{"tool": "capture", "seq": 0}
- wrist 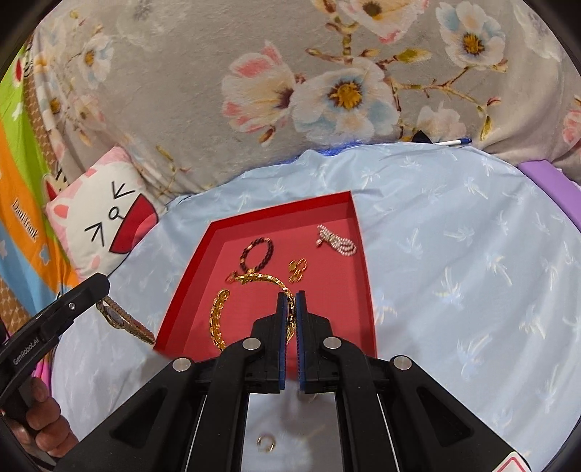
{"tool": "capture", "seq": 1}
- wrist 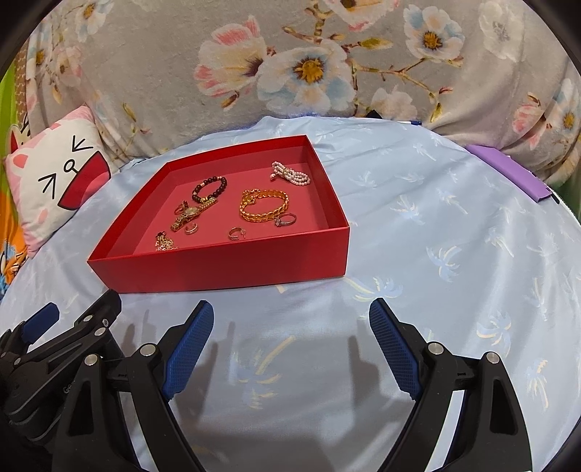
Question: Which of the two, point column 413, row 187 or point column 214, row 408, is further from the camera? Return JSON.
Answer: {"value": "point column 413, row 187"}

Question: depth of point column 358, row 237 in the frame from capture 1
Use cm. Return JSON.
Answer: {"value_cm": 21.2}

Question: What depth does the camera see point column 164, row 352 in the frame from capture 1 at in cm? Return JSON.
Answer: {"value_cm": 6.6}

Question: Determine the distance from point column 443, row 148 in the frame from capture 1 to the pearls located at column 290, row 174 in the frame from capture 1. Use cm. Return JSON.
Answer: {"value_cm": 36.0}

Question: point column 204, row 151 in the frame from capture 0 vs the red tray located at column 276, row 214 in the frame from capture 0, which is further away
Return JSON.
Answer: {"value": "point column 204, row 151 in the frame from capture 0"}

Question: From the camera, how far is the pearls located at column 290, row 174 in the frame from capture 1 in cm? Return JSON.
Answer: {"value_cm": 30.5}

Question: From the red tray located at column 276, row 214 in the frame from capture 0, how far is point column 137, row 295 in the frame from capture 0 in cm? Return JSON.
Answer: {"value_cm": 33.2}

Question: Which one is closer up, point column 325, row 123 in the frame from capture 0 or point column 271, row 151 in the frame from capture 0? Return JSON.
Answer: {"value": "point column 325, row 123 in the frame from capture 0"}

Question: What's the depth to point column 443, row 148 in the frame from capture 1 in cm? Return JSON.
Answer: {"value_cm": 37.7}

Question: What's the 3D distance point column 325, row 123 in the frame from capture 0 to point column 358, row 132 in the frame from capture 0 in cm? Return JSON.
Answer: {"value_cm": 7.5}

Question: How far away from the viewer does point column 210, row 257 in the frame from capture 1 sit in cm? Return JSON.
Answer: {"value_cm": 15.4}

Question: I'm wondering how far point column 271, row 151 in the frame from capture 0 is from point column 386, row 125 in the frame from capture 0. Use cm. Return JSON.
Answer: {"value_cm": 27.6}

